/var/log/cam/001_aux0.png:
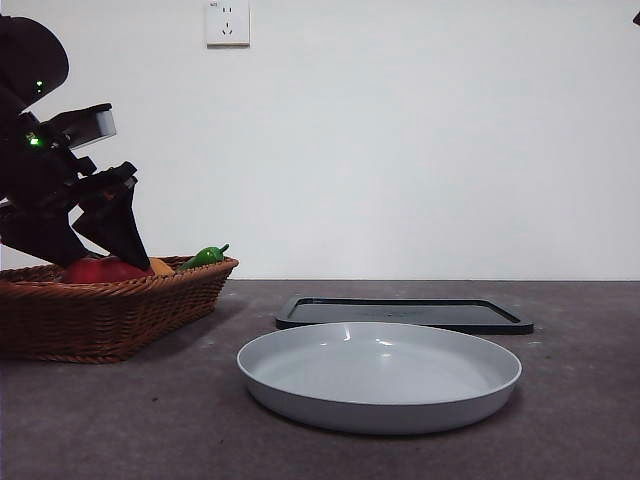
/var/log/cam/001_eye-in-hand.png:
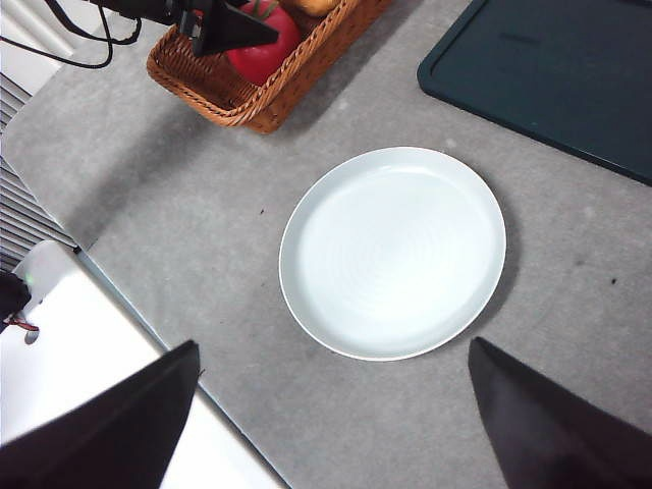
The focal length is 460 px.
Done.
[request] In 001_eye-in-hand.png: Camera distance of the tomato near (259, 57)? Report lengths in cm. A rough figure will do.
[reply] 47 cm
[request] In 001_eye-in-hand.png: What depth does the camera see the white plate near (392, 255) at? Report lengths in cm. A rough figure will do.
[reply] 38 cm
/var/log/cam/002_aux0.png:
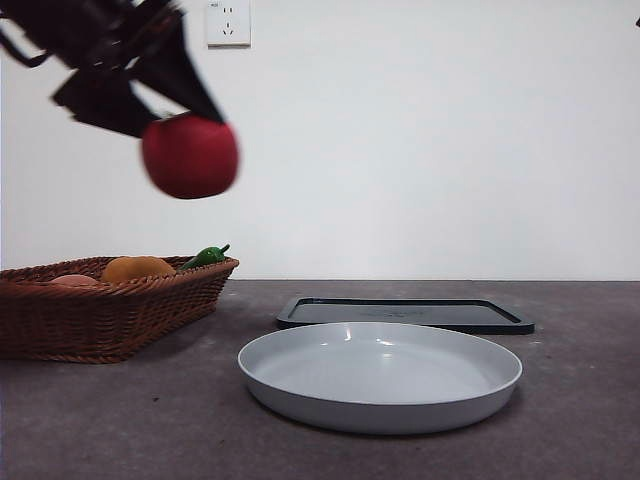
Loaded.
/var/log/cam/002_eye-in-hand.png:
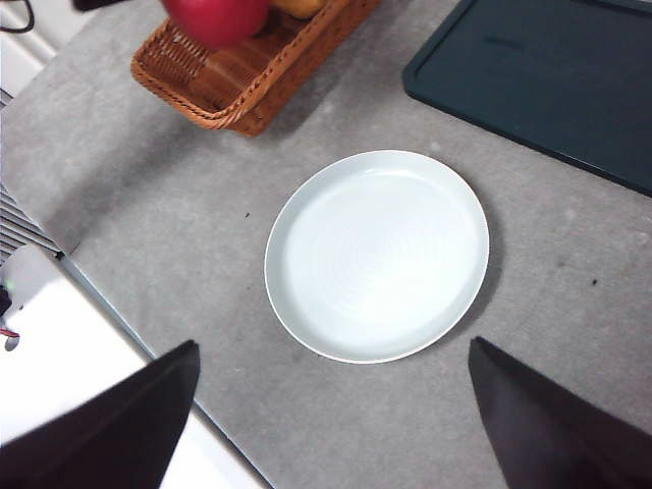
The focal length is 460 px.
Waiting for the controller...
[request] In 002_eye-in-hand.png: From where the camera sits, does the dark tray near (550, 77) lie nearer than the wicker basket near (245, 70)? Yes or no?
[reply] yes
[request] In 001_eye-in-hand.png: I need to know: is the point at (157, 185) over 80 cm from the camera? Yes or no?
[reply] no
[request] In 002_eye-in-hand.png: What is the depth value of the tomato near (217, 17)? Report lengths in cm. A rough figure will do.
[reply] 32 cm
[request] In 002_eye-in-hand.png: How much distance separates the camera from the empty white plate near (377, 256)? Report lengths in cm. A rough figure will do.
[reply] 38 cm
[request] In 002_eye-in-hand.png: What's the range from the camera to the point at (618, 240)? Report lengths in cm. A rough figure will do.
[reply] 33 cm
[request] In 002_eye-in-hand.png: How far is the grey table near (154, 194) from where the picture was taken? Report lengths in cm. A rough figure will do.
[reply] 51 cm
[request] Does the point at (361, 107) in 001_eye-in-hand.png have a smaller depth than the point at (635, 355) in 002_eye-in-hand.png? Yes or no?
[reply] no
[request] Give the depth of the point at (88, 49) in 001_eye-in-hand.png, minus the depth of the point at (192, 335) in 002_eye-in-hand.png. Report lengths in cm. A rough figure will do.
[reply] 29 cm
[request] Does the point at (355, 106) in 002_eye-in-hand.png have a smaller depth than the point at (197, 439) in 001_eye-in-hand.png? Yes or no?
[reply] no
